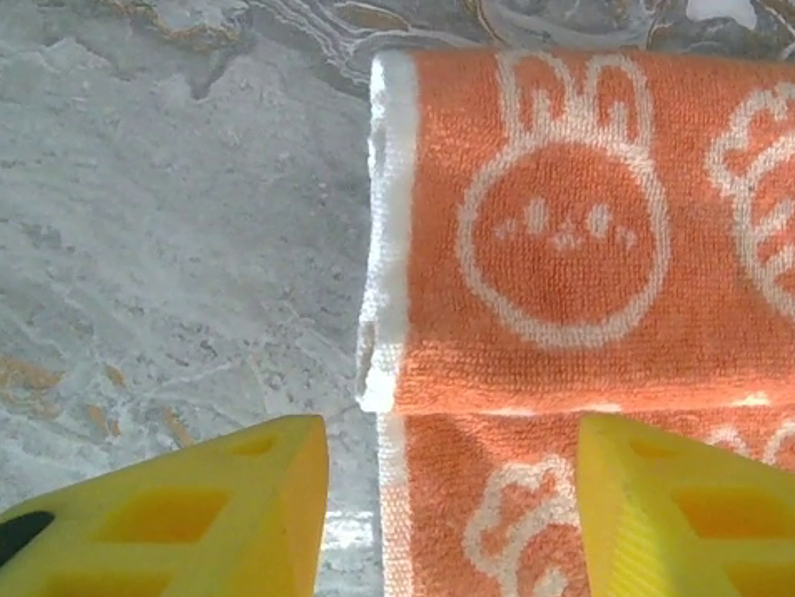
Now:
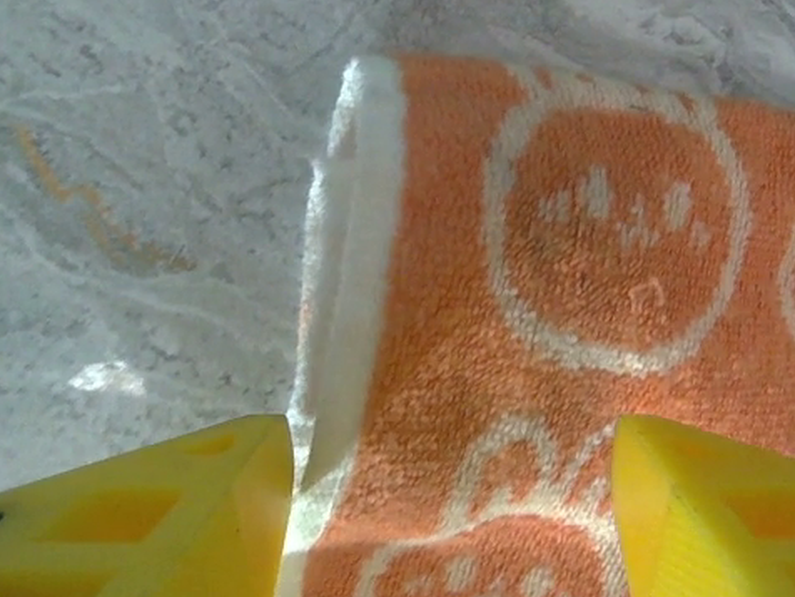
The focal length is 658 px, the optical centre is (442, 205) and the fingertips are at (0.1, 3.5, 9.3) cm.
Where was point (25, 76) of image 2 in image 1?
[165, 370]
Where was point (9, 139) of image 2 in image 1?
[157, 417]
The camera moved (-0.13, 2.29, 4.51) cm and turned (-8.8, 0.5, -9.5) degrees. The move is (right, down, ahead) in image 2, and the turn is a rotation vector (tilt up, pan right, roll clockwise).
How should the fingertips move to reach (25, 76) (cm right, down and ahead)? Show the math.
Same point in image 1: (165, 370)
Lens distortion: small
Corrected for the turn = (165, 370) rotated by (8.8, -0.5, 9.5) degrees = (149, 220)
Disparity in y = 220 − 76 = 144 px
Pixels from centre = 220 − 205 = 15 px
Depth = (focal length × move down − pixels from centre × move ahead) / disparity = (658 × 2.29 − 15 × 4.51) / 144 = (1506.82 − 67.65) / 144 = 1439.17 / 144 = 10.0 cm
Right of the camera = (x − centre x) × depth / focal length = (25 − 442) × 10.0 / 658 = -6.3 cm
Down from the camera = (y − centre y) × depth / focal length = (76 − 205) × 10.0 / 658 = -2.0 cm
Offset = (right, down, depth) − fingertips = (-6.3, -2.0, 10.0) − (0.1, 3.5, 9.3) = (-6.4, -5.5, 0.7) cm
Between the fingers? no
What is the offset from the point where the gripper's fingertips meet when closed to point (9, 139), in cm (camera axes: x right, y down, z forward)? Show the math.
Same point in image 1: (157, 417)
Lens distortion: small
Corrected for the turn = (157, 417) rotated by (8.8, -0.5, 9.5) degrees = (137, 263)
Disparity in x = 137 − 9 = 128 px
Pixels from centre = 137 − 442 = -305 px
Depth = (focal length × move right − pixels from centre × move ahead) / disparity = (658 × (-0.13) − (-305) × 4.51) / 128 = (-85.54 − (-1375.55)) / 128 = 1290.01 / 128 = 10.1 cm
Right of the camera = (x − centre x) × depth / focal length = (9 − 442) × 10.1 / 658 = -6.6 cm
Down from the camera = (y − centre y) × depth / focal length = (139 − 205) × 10.1 / 658 = -1.0 cm
Offset = (right, down, depth) − fingertips = (-6.6, -1.0, 10.1) − (0.1, 3.5, 9.3) = (-6.7, -4.5, 0.8) cm
Between the fingers? no
